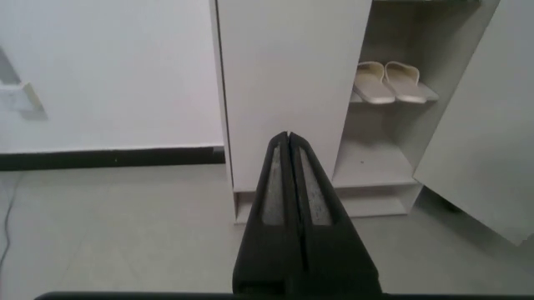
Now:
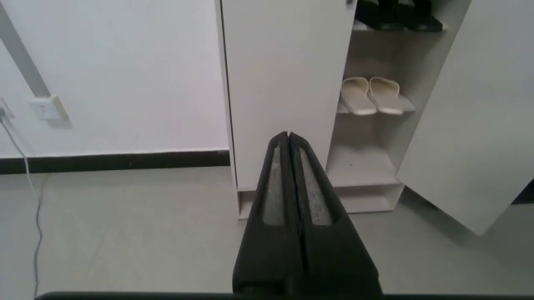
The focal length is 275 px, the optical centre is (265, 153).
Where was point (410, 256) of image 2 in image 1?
[429, 266]
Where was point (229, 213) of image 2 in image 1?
[224, 216]
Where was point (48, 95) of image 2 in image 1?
[19, 82]
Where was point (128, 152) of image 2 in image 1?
[112, 148]
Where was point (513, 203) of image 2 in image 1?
out of view
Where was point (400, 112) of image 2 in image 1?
[423, 100]
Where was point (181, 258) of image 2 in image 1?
[168, 269]
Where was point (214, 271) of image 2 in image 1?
[205, 284]
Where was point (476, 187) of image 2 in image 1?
[516, 189]
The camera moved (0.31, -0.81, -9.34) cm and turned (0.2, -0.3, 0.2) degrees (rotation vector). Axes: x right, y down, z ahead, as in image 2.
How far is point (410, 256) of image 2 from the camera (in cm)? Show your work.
Match in image 1: (429, 266)
Lens distortion: small
Corrected for the turn = (429, 266) rotated by (-0.2, 0.3, -0.2) degrees = (432, 267)
Parallax in x = 432 - 410 = 22 px
Pixels from centre = 432 - 265 = 167 px
Depth = (focal length · move right - pixels from centre · move ahead) / parallax = (275 · 0.31 - 167 · (-9.34)) / 22 = (85.25 - (-1559.78)) / 22 = 1645.03 / 22 = 74.8 cm
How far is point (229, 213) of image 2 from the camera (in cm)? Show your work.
Match in image 1: (224, 216)
Lens distortion: small
Corrected for the turn = (224, 216) rotated by (-0.2, 0.3, -0.2) degrees = (226, 217)
Parallax in y = 217 - 213 = 4 px, too small to triangulate
Depth by eye ≈ 83.6 cm
